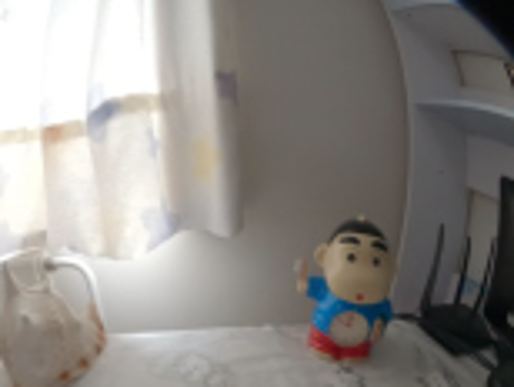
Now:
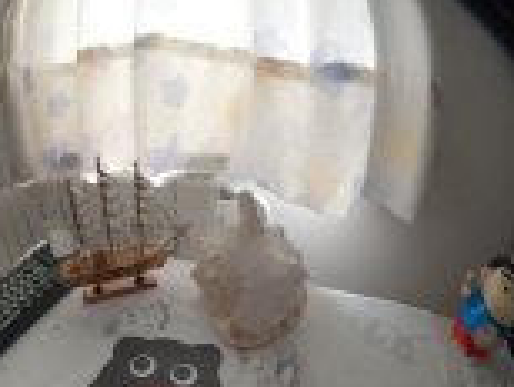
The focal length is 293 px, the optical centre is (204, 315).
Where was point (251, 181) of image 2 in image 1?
[64, 247]
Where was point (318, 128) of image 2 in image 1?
[98, 176]
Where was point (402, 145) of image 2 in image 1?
[201, 158]
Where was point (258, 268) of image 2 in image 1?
[12, 326]
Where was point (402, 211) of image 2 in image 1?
[219, 228]
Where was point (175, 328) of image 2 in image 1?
out of view
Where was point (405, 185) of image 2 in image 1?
[213, 199]
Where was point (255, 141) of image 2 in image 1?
[54, 209]
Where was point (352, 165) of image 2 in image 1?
[133, 200]
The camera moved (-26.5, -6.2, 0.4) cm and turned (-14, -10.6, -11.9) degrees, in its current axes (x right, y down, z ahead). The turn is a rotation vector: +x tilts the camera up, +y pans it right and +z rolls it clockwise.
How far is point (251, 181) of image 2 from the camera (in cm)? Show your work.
Match in image 1: (64, 247)
Lens distortion: too large to triangulate
Depth ~ 59.8 cm
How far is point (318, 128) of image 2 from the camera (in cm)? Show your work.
Match in image 1: (98, 176)
Lens distortion: too large to triangulate
Depth ~ 43.7 cm
